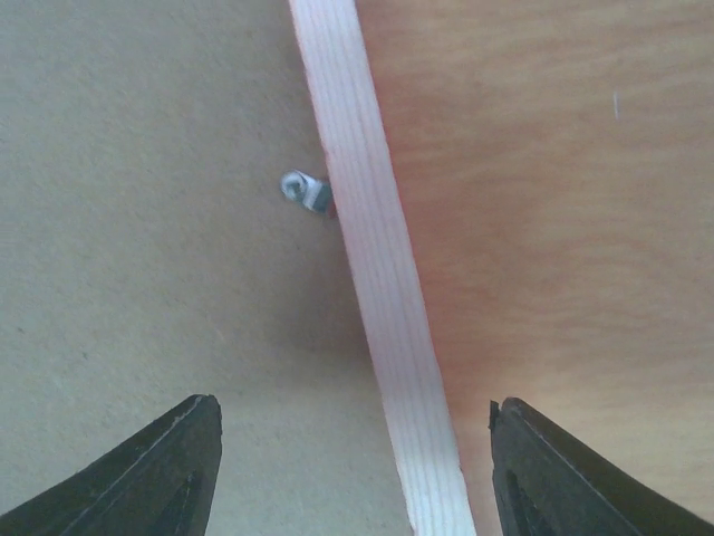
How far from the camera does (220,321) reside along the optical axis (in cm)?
12.7

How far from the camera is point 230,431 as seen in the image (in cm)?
12.6

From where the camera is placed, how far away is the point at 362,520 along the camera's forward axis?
12.1 cm

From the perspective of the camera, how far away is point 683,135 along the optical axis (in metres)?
0.110

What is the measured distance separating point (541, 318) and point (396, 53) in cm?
8.2

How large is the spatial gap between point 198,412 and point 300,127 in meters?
0.078

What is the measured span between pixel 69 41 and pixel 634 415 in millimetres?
188

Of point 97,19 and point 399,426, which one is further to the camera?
point 97,19

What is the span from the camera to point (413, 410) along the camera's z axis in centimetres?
10.2

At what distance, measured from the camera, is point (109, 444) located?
0.131 metres

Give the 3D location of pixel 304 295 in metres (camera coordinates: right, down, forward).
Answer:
(-0.014, 0.008, 0.122)

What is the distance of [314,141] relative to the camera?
12.1cm

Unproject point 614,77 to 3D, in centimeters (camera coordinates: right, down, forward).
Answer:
(6.7, -4.8, 11.2)

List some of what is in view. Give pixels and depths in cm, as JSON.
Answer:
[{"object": "board", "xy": [145, 225], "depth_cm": 12.8}]

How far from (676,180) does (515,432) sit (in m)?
0.080

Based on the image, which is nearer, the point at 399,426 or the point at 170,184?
the point at 399,426

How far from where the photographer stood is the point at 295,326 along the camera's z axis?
0.403 ft
